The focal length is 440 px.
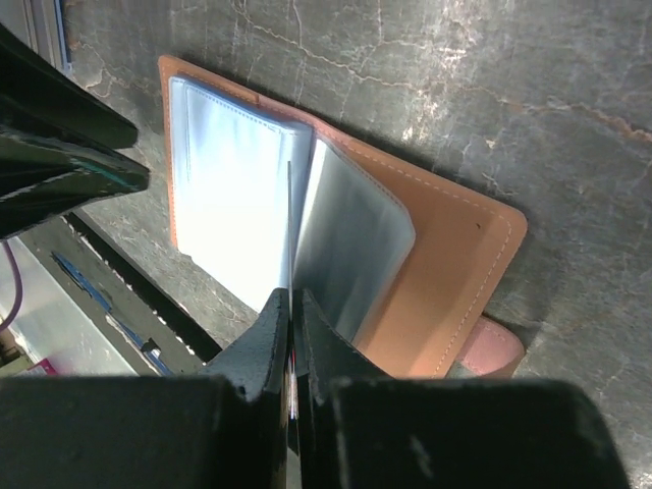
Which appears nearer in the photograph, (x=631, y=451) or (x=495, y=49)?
(x=495, y=49)

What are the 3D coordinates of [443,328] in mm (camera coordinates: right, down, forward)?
(39, 28, 151)

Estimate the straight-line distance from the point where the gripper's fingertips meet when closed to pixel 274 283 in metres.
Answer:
0.043

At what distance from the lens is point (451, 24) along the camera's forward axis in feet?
0.376

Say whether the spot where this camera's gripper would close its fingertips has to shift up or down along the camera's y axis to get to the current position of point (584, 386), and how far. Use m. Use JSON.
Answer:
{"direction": "down", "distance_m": 0.024}

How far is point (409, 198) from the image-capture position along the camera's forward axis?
0.140 meters

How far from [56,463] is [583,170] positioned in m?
0.119

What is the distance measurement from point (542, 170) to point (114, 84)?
212 mm

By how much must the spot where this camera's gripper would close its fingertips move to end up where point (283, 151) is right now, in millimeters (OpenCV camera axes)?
(-4, -51, 9)

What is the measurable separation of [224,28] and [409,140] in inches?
3.33

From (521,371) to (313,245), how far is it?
85mm

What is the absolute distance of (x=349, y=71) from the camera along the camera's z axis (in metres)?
0.138

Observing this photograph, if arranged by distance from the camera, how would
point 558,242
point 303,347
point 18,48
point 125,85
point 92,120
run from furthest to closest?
point 125,85 → point 92,120 → point 18,48 → point 558,242 → point 303,347

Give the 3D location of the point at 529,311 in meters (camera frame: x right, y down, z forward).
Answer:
(0.060, 0.020, 0.135)

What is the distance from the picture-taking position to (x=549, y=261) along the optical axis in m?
0.125

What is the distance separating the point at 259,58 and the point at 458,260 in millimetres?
99

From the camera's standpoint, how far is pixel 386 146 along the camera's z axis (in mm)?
141

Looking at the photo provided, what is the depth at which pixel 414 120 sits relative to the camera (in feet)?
0.433

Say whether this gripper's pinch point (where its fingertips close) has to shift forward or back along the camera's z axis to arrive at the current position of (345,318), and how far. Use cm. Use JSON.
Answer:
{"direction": "forward", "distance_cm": 2.4}

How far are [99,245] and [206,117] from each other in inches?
8.69

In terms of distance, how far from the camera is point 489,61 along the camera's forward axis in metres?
0.113

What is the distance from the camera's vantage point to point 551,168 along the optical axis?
0.115 metres

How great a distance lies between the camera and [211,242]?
0.209 m

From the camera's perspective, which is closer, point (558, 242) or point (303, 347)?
point (303, 347)

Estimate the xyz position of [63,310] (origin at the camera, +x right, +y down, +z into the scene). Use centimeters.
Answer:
(-30.3, 7.6, 48.6)

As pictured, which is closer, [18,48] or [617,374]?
[617,374]

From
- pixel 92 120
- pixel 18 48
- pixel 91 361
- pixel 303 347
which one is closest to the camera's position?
pixel 303 347
